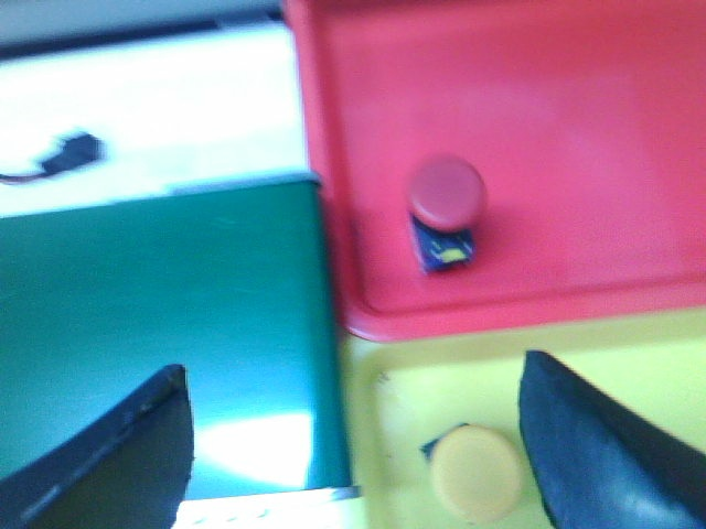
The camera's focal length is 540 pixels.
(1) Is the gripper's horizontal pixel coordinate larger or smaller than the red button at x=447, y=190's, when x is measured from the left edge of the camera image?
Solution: Smaller
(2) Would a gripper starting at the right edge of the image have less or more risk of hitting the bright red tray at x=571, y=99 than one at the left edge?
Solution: More
